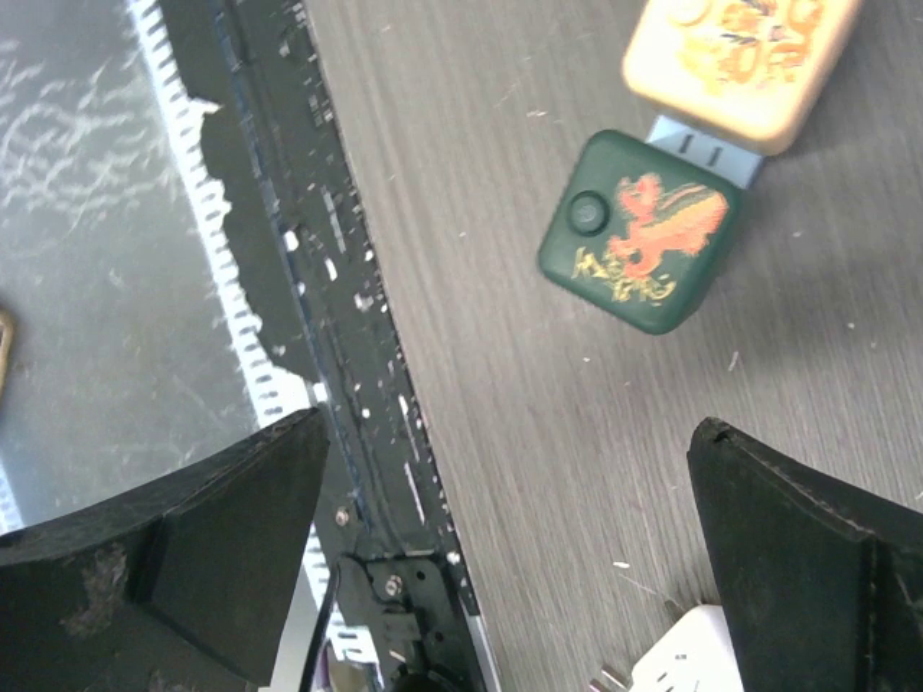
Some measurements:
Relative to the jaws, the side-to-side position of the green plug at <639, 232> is 1.7 inches to the right.
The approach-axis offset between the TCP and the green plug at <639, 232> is 3.2 inches.
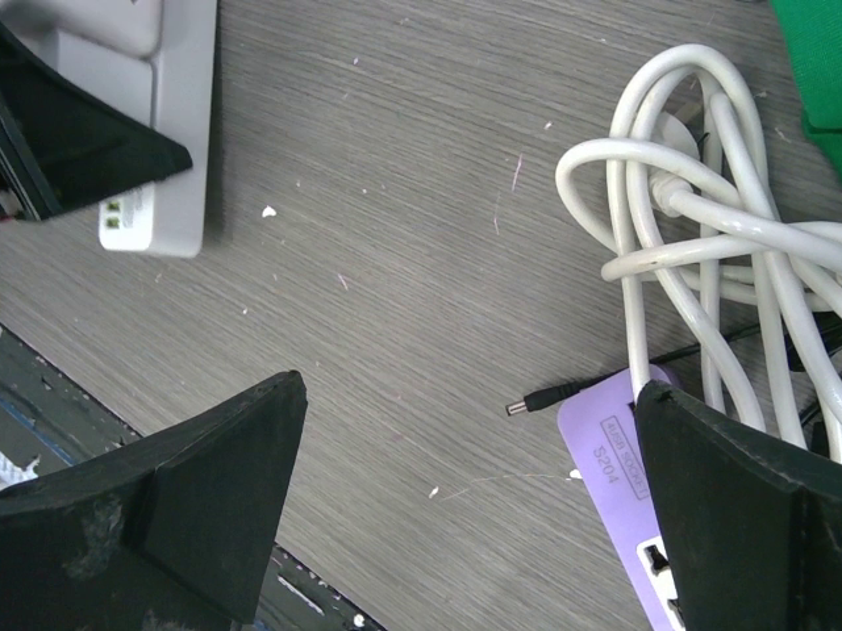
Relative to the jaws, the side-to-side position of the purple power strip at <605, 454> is 2.1 inches to the right.
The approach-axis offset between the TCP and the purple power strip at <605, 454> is 0.9 inches.
